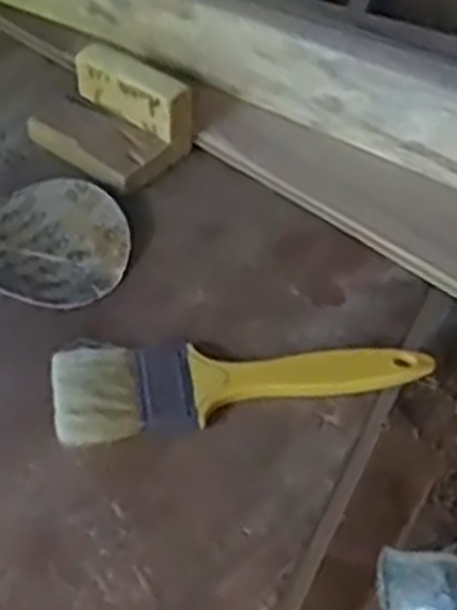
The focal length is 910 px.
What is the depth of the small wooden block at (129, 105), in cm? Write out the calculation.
Edge pixels: (75, 76), (191, 146)
Actual size across the line of sight ≈ 7.9 cm
Size in pixels = √((191 − 75)² + (146 − 76)²) = 135 px
Depth = focal length × actual size / size in pixels = 910 × 7.9 / 135 = 53.3 cm
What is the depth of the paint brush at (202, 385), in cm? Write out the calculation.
Edge pixels: (52, 407), (431, 356)
Actual size across the line of sight ≈ 18.2 cm
Size in pixels = √((431 − 52)² + (407 − 356)²) = 382 px
Depth = focal length × actual size / size in pixels = 910 × 18.2 / 382 = 43.4 cm
